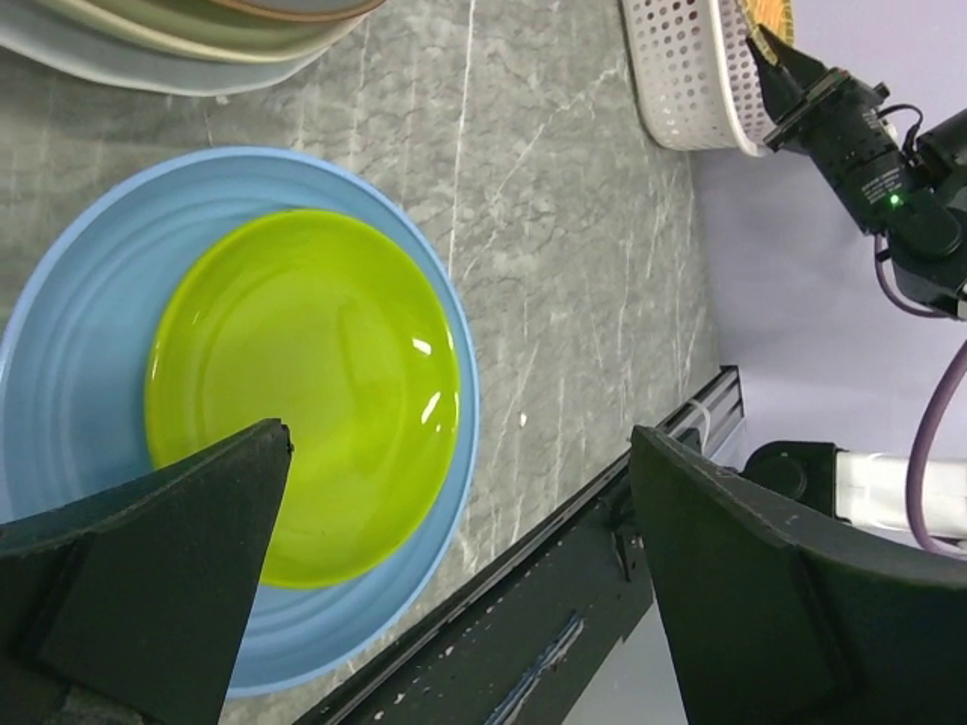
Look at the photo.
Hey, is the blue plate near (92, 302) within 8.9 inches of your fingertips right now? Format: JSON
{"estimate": true}
